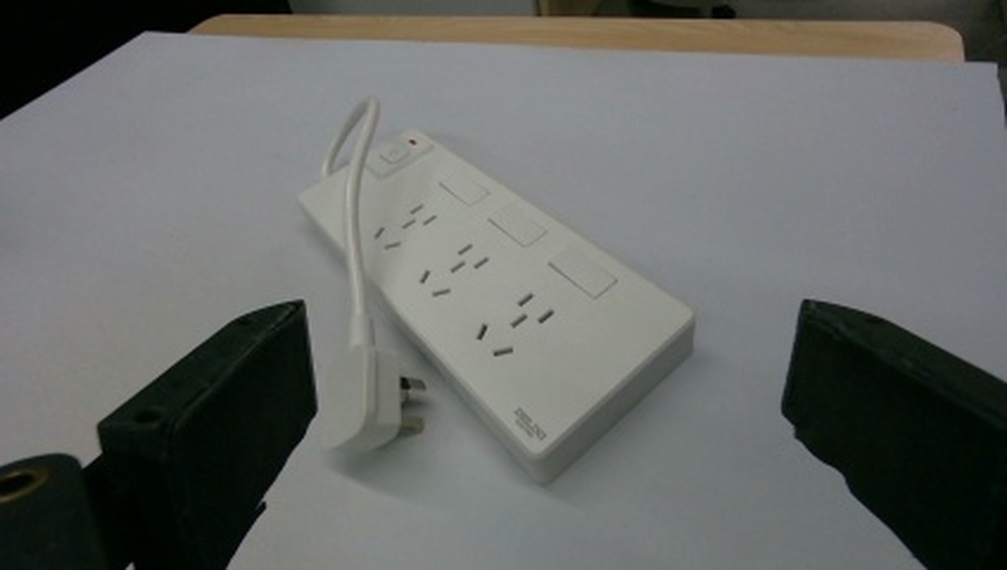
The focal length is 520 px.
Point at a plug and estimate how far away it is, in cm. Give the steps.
Position in the image: (364, 390)
Edges: (372, 345), (372, 447)
Size in pixels = 447 - 345 = 102 px
True size: about 3.8 cm
Depth = focal length * true size / size in pixels = 520 * 3.8 / 102 = 19.4 cm
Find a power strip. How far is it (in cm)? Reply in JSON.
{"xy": [554, 336], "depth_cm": 20.4}
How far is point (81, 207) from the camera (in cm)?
38.0
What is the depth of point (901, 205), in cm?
24.7
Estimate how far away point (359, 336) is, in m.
0.208
